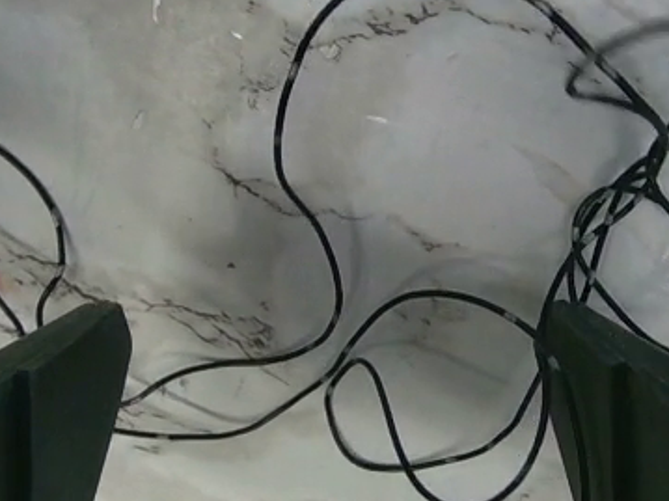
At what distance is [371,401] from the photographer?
0.18 m

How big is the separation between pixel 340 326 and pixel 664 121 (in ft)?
0.27

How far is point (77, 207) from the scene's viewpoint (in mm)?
170

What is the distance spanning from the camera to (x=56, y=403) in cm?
11.6

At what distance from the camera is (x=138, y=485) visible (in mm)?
205

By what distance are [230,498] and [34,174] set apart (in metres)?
0.10

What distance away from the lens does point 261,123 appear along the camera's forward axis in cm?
15.1

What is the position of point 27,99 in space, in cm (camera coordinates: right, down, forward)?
(-6.7, -3.3, 16.0)

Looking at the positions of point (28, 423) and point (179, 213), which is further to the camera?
point (179, 213)

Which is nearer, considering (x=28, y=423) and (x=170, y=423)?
(x=28, y=423)

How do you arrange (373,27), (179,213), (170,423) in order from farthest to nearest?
(170,423) > (179,213) > (373,27)

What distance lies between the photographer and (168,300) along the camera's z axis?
6.93 inches

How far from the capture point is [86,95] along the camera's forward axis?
0.16m

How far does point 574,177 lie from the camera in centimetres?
14.3

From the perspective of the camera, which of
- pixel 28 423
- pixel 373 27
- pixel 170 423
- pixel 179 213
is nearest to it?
pixel 28 423

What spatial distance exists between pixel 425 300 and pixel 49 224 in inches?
3.52

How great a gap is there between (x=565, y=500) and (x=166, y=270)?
0.364 ft

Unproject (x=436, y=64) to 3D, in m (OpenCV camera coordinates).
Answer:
(0.020, -0.036, 0.139)

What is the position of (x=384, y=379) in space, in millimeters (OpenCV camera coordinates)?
(12, 30, 173)

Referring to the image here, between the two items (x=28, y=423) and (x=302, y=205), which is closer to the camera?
(x=28, y=423)

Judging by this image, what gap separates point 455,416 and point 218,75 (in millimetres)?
95

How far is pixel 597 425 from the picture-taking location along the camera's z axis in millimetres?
116
